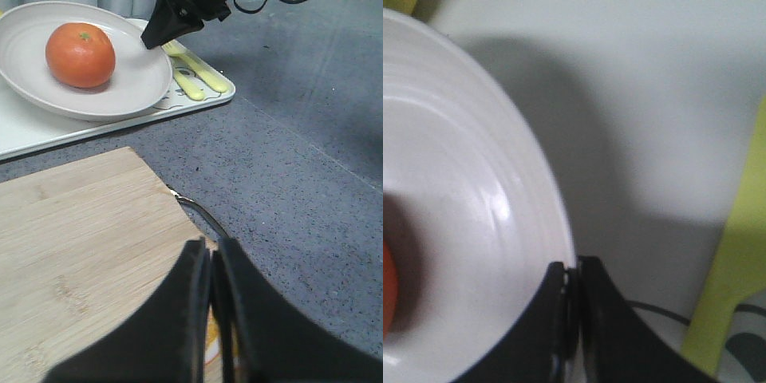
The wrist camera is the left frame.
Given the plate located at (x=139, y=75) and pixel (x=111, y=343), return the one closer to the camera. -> pixel (x=111, y=343)
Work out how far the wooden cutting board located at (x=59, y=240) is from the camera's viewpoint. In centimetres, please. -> 30.5
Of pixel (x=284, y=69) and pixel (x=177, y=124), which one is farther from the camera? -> pixel (x=284, y=69)
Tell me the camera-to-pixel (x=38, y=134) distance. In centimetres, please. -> 40.9
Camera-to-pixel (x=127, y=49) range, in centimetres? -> 51.1
